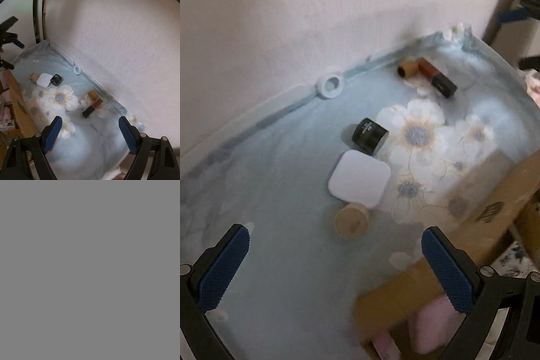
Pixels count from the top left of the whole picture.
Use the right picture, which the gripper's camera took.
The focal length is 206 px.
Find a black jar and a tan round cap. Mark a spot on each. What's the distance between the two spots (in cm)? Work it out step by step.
Black jar: at (368, 135), depth ≈ 22.9 cm
Tan round cap: at (352, 221), depth ≈ 20.2 cm
Difference in the image plane ≈ 9.4 cm
Depth difference = 22.9 - 20.2 = 2.7 cm
Distance = √(difference in the image plane² + depth difference²) = √(9.4² + 2.7²) = 9.8 cm
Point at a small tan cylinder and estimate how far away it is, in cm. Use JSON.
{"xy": [406, 68], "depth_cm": 28.6}
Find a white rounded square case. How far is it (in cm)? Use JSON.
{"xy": [359, 179], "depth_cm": 23.8}
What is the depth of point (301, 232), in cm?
22.1
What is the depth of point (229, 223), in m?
0.23
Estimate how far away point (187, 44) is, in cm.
11.7
